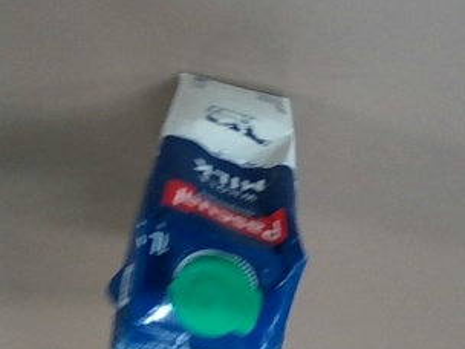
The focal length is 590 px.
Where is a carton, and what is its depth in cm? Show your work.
Pixel: (210, 245)
Edge pixels: (136, 217), (305, 261)
Size in the image = sqrt((305 - 136)^2 + (261 - 217)^2) = 175 px
Real size: about 7.4 cm
Depth = focal length * real size / size in the image = 590 * 7.4 / 175 = 24.9 cm
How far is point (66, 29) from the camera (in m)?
0.384
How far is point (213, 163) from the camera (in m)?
0.292
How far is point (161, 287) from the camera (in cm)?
23.6
